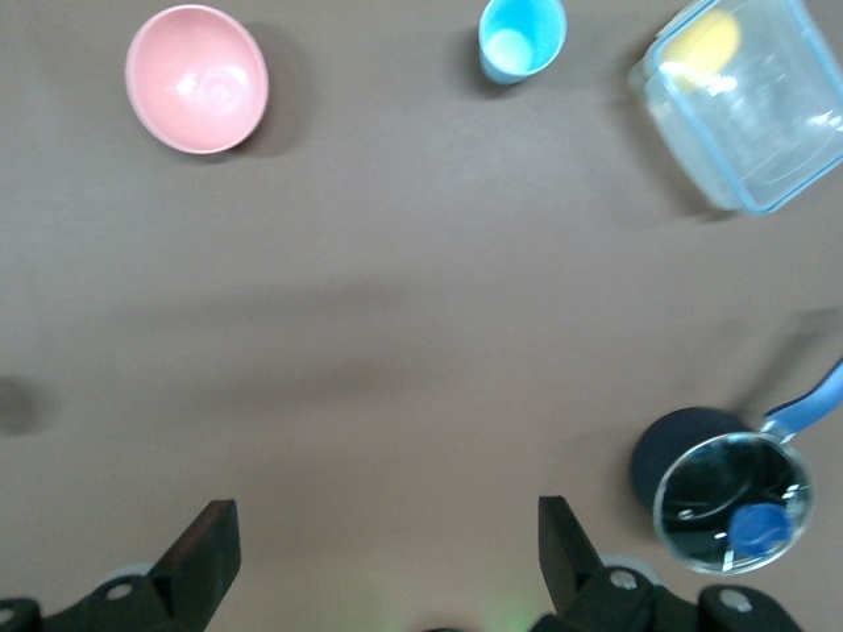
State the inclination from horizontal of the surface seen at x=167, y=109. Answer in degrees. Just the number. 47
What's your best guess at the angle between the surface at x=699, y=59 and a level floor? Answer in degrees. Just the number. 14
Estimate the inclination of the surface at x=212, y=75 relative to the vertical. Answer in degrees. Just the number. 79
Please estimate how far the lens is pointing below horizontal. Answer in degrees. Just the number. 78
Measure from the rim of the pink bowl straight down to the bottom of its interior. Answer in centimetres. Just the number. 4
